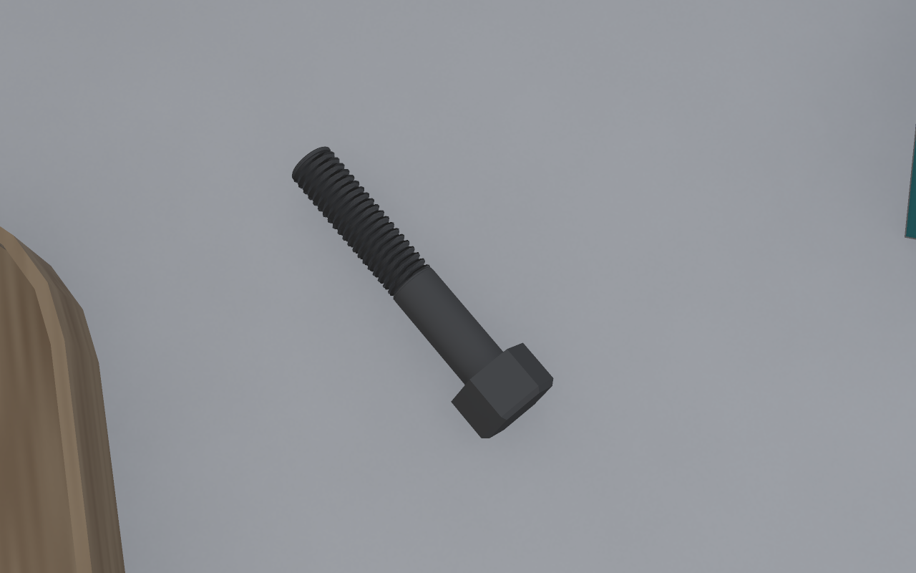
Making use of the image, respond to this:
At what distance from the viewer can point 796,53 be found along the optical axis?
9.74 inches

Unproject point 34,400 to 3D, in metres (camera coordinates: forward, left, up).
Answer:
(0.225, 0.082, -0.022)

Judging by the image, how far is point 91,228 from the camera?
23.7cm

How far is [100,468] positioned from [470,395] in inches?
2.78

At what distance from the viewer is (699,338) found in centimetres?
23.1

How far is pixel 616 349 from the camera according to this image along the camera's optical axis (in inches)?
9.09

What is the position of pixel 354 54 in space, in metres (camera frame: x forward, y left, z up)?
(0.247, 0.022, 0.050)

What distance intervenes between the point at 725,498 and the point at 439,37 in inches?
4.41

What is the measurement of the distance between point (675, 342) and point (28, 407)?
0.13 m

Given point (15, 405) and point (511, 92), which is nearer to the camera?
point (15, 405)

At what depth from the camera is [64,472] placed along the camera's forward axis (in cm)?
22.1

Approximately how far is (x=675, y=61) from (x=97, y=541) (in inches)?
5.91

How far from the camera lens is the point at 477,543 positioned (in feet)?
0.72

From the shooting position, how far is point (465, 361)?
218 millimetres

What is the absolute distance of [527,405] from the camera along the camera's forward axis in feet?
0.71

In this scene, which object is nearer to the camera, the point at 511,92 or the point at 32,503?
the point at 32,503

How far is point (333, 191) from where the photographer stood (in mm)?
227

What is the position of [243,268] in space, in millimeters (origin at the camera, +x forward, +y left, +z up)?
(235, 43, 4)

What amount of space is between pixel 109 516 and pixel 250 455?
2.8 centimetres

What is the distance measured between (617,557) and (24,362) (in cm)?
12.1
